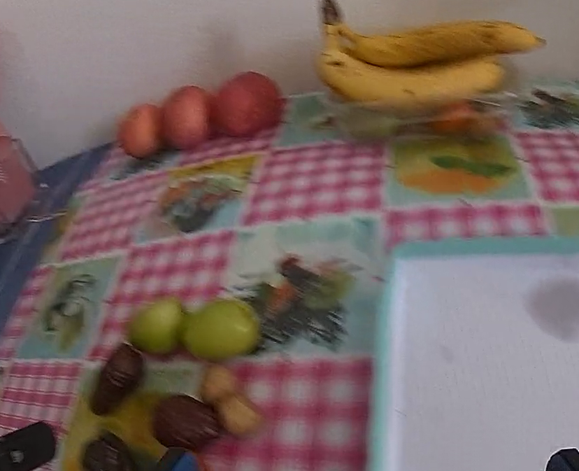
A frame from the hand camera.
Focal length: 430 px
Operator: Report the depth value at pixel 140,404.
Robot: 271 millimetres.
Operator: Distance from camera to pixel 77,290: does it exceed 550 millimetres? (Y/N)
Robot: N.
Operator: distance camera pixel 568,362
Robot: 195 millimetres.
Operator: Calculate the distance from pixel 164,392 to pixel 140,404.
Robot: 21 millimetres.
